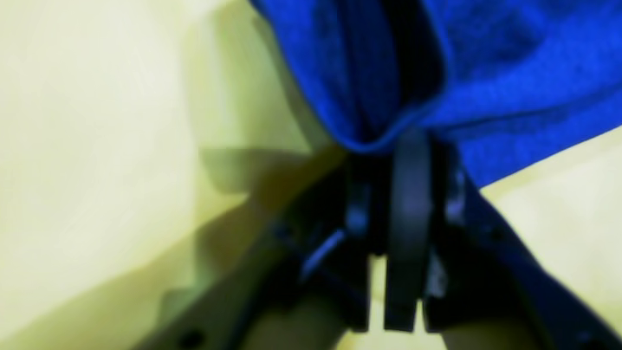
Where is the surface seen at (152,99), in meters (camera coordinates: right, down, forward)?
(-0.031, -0.015, 0.102)

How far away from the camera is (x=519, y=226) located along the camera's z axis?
14.7 cm

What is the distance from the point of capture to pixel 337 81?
0.345 ft

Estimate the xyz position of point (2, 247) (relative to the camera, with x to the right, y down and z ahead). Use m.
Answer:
(-0.055, 0.013, 0.097)

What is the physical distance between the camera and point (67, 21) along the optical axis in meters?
0.095

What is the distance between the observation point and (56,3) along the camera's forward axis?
94mm

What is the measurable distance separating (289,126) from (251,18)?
0.079 feet

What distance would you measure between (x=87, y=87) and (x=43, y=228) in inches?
1.09

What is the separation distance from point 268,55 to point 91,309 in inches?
2.53

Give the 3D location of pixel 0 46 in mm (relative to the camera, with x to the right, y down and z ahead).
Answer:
(-52, -22, 92)

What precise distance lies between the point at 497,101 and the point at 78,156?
97 mm

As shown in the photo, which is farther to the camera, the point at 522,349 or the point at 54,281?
the point at 54,281

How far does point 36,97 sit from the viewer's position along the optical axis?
3.75 inches

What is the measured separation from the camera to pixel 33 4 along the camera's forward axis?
0.093 m

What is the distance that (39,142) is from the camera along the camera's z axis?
0.096 m

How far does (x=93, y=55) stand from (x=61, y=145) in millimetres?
18

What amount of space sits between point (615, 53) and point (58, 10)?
0.150 metres

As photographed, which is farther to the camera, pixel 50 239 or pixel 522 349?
pixel 50 239

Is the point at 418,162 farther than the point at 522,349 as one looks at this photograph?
Yes

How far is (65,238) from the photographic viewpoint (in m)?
0.101

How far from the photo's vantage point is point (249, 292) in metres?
0.074
